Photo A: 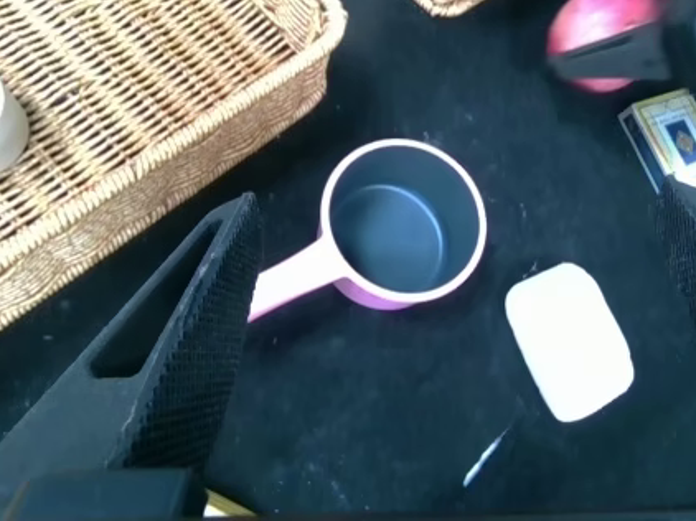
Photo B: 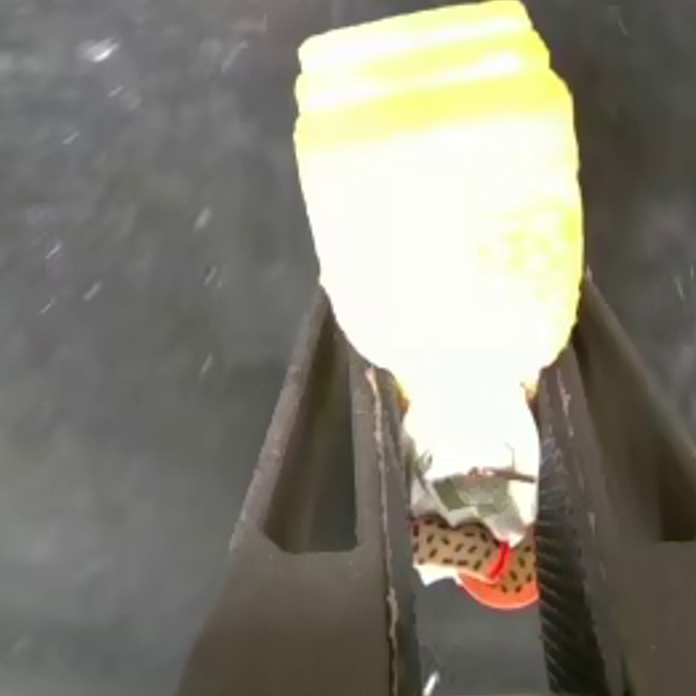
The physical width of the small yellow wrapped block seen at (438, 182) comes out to 3cm.
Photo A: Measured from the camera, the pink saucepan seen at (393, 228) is 32cm away.
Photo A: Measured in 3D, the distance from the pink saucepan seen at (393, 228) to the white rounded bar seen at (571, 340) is 12cm.
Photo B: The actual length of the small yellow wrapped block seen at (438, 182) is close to 5cm.
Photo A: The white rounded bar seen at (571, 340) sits 31cm from the camera.
